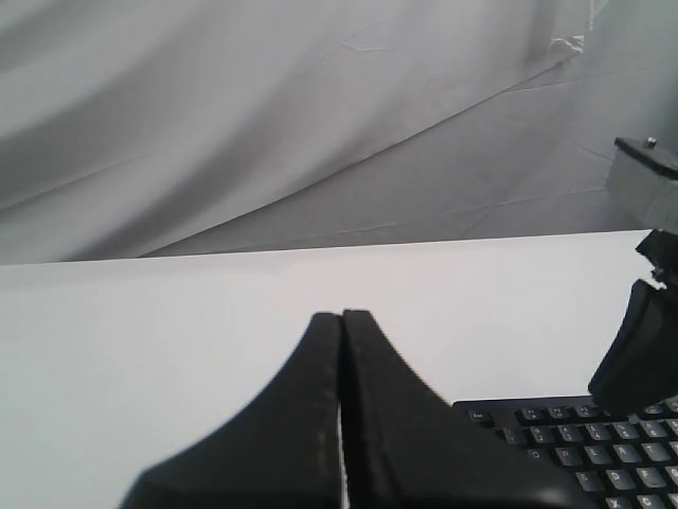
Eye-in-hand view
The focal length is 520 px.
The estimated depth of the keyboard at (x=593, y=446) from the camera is 0.248 m.
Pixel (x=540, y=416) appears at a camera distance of 0.264 m.
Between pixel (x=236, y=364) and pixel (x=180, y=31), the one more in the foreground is pixel (x=236, y=364).
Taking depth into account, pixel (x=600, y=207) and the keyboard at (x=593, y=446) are 0.571 m apart.
